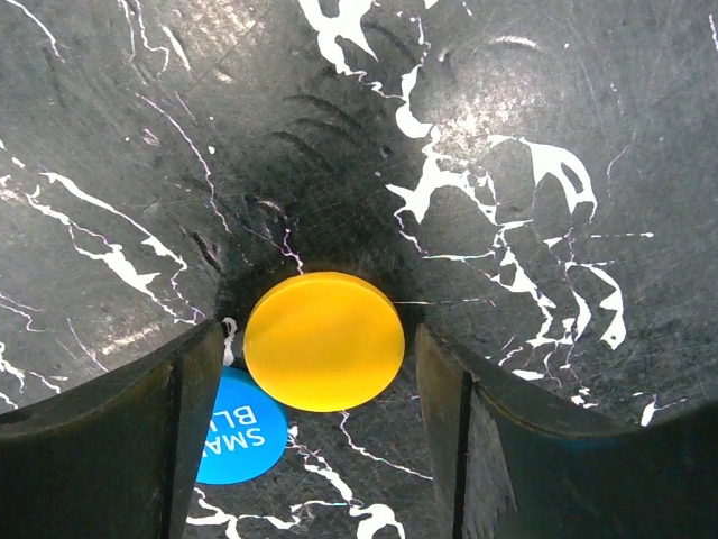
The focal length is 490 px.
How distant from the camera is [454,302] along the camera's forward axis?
153 mm

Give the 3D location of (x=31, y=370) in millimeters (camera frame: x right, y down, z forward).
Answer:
(-106, 33, 153)

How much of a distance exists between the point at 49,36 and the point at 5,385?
0.11 meters

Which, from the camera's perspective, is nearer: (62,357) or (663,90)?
(663,90)

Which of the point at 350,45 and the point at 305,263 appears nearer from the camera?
the point at 350,45

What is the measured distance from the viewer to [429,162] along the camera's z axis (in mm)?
132

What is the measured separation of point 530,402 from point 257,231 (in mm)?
86

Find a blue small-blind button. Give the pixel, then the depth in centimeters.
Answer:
(240, 440), 16.4 centimeters

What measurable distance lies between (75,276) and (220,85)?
71 millimetres

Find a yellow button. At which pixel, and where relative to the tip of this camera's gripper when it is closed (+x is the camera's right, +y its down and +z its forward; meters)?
(323,340), offset (0.002, 0.002, -0.002)

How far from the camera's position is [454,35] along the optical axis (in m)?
0.12

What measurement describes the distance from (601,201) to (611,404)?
8.0 cm

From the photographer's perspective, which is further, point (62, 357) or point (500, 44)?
point (62, 357)

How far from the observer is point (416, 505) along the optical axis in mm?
194

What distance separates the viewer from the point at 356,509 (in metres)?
0.19

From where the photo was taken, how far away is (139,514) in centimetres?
8.8

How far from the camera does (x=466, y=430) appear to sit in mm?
95

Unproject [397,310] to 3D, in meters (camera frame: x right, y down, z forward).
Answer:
(0.012, 0.013, 0.153)

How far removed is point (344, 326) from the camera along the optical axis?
14.5 centimetres
